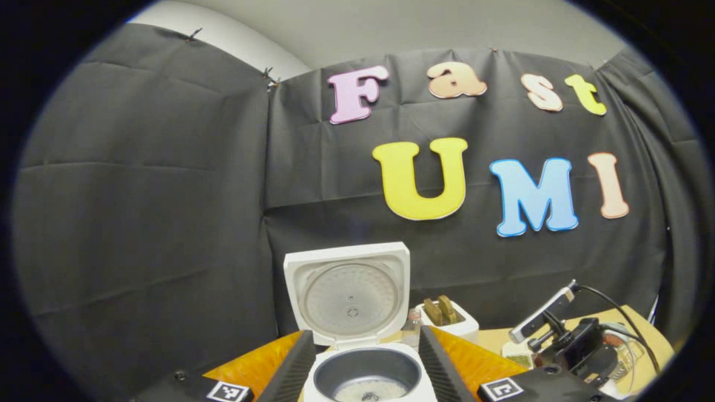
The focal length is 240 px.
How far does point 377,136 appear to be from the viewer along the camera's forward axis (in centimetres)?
95.0

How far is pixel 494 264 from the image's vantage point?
74.5 cm

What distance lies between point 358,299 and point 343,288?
4.6 centimetres

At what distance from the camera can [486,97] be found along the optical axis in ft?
2.655

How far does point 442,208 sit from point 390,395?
2.302ft

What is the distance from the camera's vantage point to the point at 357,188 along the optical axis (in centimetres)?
94.5

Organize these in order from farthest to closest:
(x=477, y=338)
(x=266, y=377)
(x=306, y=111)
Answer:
(x=306, y=111), (x=477, y=338), (x=266, y=377)

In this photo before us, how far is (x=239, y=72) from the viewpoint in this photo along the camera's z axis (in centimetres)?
98.0

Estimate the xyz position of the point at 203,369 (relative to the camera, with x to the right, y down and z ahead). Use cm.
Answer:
(-58.6, 67.4, 50.3)

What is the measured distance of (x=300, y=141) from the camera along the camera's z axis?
1.064 metres

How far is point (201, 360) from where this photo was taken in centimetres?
52.2

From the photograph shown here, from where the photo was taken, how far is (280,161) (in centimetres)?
107.8

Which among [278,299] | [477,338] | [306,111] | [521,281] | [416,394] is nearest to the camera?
[416,394]

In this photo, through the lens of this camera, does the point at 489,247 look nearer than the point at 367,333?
No

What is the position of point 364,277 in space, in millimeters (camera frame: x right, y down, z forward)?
(14, 178, 462)

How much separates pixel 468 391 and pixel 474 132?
0.958 m

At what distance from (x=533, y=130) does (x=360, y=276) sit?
3.055 ft

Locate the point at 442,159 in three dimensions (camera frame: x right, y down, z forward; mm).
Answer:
(314, -184, 835)

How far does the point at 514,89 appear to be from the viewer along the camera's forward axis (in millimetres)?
770

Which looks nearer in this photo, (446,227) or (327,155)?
(446,227)

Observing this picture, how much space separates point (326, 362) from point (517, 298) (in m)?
0.764

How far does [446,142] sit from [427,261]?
51.7 centimetres

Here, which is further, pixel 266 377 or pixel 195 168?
pixel 195 168
